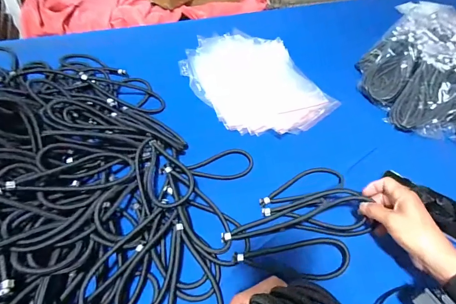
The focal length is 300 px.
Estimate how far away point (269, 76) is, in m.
0.71
